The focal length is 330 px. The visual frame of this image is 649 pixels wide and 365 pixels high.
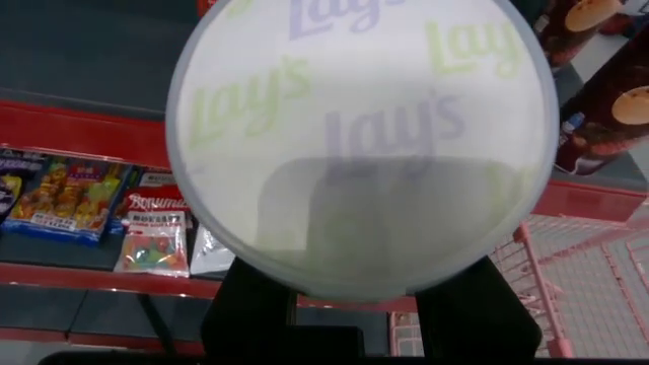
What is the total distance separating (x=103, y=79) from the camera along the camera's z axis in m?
0.286

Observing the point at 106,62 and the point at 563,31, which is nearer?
the point at 106,62

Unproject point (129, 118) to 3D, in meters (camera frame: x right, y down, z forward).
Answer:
(-0.156, -0.053, 0.269)

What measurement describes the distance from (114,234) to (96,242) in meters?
0.030

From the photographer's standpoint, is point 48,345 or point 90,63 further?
point 48,345

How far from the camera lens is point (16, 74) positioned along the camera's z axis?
0.274 m

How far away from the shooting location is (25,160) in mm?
671

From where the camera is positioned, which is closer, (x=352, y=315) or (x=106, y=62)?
(x=106, y=62)

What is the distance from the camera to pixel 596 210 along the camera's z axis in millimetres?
338

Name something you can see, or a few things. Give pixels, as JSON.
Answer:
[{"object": "pink wire cart", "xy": [568, 294]}]

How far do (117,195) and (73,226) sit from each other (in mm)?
89

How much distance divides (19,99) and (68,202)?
442 mm

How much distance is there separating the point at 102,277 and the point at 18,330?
0.531 meters

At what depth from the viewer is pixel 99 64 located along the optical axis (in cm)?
29.6

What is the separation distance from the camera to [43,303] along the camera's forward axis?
2.969ft

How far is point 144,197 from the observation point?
0.641m

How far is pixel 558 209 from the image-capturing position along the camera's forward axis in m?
0.333

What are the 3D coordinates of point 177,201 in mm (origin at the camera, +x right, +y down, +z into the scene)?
(-277, 35, 641)
